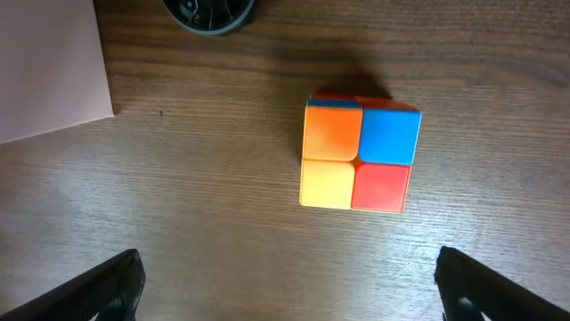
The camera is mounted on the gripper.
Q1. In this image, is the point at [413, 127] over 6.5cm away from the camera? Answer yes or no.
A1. yes

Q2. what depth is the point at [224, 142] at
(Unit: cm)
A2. 19cm

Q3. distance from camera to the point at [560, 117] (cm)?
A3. 16cm

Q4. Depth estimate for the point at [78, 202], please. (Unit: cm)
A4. 22cm

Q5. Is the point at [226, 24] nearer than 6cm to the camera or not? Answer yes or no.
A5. no

